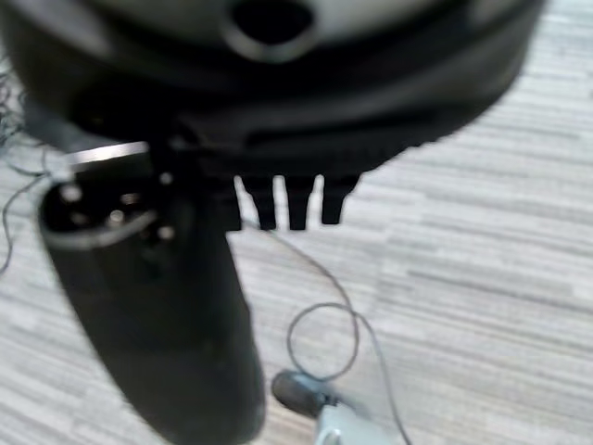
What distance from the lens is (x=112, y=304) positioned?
62mm

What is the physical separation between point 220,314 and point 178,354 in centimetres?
1.4

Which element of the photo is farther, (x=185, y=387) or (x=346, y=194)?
(x=346, y=194)

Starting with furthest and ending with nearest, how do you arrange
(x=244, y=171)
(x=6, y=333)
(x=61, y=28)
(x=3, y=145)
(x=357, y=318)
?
1. (x=3, y=145)
2. (x=6, y=333)
3. (x=357, y=318)
4. (x=244, y=171)
5. (x=61, y=28)

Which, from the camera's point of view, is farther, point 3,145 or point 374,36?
point 3,145

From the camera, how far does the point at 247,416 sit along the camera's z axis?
0.092m

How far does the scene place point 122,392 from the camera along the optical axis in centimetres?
7.9

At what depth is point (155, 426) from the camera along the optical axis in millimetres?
86

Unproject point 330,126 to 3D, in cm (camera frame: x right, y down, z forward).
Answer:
(0.7, -2.0, 5.3)

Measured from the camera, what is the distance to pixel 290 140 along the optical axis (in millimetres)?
56

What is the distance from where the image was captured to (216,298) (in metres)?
0.071

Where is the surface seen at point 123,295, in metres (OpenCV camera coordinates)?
(-0.038, 0.014, 0.061)

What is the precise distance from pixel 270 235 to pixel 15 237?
0.791 metres

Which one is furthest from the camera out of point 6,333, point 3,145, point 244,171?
point 3,145

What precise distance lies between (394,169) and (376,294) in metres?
0.320

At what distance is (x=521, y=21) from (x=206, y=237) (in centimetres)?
7.4

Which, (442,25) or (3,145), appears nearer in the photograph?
(442,25)

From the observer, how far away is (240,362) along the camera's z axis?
0.271 ft

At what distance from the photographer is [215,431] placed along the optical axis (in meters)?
0.089

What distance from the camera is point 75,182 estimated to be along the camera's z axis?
58mm

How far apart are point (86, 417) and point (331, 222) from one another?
0.809 meters

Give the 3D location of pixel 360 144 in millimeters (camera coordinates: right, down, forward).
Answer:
(13, -18, 58)
